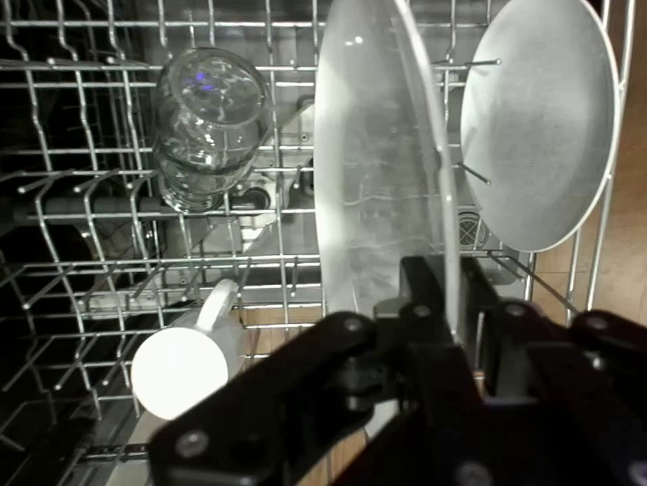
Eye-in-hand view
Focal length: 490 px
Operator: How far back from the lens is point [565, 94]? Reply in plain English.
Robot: 325mm.
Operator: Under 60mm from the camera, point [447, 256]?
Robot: No.
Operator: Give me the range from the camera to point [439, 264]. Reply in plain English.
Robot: Maybe 147mm.
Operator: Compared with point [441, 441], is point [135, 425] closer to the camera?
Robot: No.
